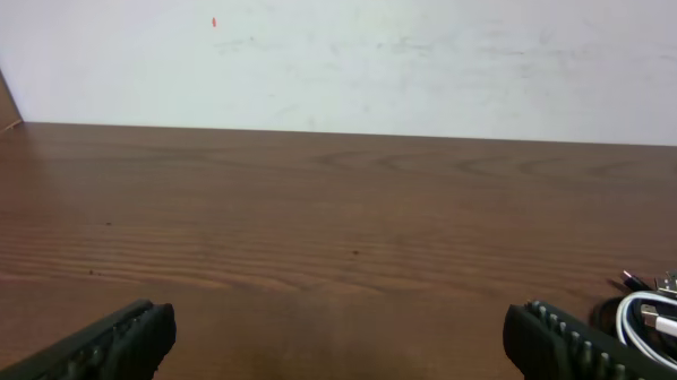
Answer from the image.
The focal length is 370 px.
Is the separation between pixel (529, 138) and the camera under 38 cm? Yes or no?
no

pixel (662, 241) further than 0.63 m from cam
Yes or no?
no

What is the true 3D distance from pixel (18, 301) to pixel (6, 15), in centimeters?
It comes to 48.1 cm.

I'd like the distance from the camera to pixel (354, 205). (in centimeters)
It's 43.6 cm away.

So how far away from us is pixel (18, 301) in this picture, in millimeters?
Close to 304 mm.

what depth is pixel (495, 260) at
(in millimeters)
Maybe 360 mm.

